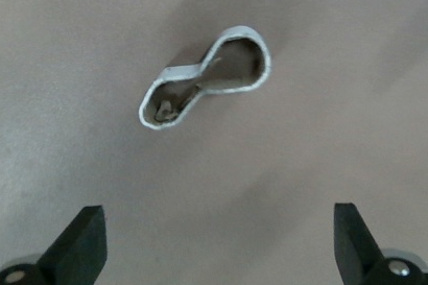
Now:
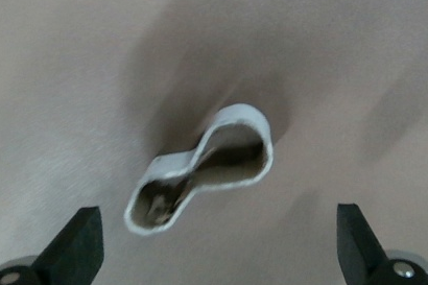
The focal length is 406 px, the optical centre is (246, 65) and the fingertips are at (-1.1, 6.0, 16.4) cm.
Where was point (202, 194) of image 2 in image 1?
[208, 96]
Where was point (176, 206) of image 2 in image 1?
[184, 106]
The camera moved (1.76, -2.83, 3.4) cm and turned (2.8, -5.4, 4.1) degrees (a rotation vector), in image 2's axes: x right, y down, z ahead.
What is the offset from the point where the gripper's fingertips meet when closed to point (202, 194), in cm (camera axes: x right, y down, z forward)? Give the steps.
Same point in image 1: (208, 96)
Lens distortion: small
Corrected for the turn = (208, 96) rotated by (-2.8, 5.4, -4.1) degrees = (249, 117)
Parallax in y = 117 - 194 = -77 px
Pixels from centre = 117 - 65 = 52 px
Depth = (focal length × move down - pixels from centre × move ahead) / parallax = (406 × (-2.83) - 52 × 3.4) / (-77) = (-1148.98 - 176.8) / (-77) = -1325.78 / (-77) = 17.2 cm
Right of the camera = (x - centre x) × depth / focal length = (202 - 246) × 17.2 / 406 = -1.9 cm
Down from the camera = (y - centre y) × depth / focal length = (194 - 65) × 17.2 / 406 = 5.5 cm
Offset = (right, down, depth) - fingertips = (-1.9, 5.5, 17.2) - (-1.1, 6.0, 16.4) = (-0.8, -0.5, 0.8) cm
Between the fingers? maybe
